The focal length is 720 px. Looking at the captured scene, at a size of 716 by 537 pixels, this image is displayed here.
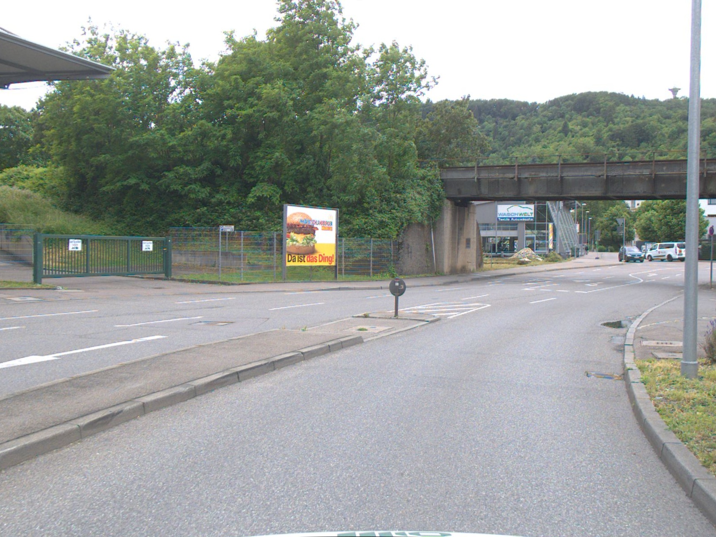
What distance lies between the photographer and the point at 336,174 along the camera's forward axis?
40.5 m

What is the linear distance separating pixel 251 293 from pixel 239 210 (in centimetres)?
1480

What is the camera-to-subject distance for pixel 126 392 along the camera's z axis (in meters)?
7.36

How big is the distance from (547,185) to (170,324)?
99.6 feet

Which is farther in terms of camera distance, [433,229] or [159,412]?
[433,229]

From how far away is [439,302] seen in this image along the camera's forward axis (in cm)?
2306

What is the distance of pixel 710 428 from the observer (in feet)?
20.8

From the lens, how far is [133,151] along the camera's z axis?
40045 millimetres

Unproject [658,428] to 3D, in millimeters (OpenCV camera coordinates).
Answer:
(2741, 1384, 6595)

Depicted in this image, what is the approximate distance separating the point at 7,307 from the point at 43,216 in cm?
2428

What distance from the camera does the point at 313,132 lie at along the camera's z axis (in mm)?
38609

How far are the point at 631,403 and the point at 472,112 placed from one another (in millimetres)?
45994

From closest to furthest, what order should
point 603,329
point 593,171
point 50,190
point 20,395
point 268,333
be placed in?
point 20,395, point 268,333, point 603,329, point 593,171, point 50,190

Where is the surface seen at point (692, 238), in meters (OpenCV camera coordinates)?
(4.02, -0.35, 8.69)

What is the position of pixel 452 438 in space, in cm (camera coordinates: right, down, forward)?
(83, 143, 638)

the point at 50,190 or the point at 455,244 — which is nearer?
the point at 455,244

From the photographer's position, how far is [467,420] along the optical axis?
283 inches

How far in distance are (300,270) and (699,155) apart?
2907 cm

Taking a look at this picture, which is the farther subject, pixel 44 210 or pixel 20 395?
pixel 44 210

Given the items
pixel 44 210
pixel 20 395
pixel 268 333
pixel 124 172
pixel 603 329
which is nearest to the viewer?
pixel 20 395

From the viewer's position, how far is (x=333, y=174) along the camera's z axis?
44.6 meters

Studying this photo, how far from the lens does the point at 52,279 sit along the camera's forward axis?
2815 centimetres

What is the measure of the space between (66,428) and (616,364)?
830cm
